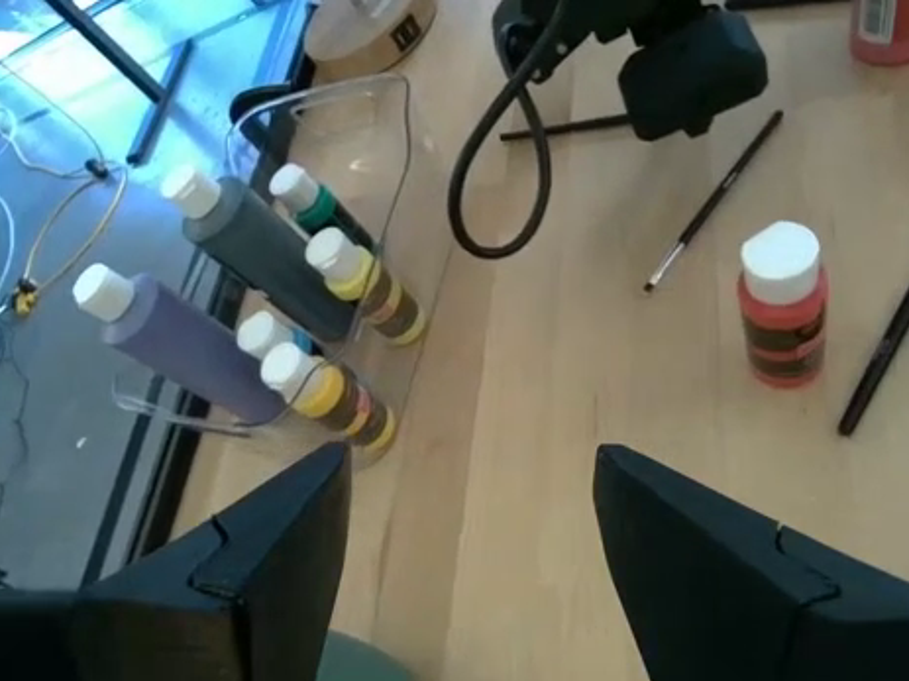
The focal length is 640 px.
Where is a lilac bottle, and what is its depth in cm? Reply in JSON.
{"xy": [160, 330], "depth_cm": 37.9}
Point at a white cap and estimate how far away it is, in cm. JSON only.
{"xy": [784, 248], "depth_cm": 24.6}
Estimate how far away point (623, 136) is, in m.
0.44
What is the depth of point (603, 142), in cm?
44.4
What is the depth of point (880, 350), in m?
0.30
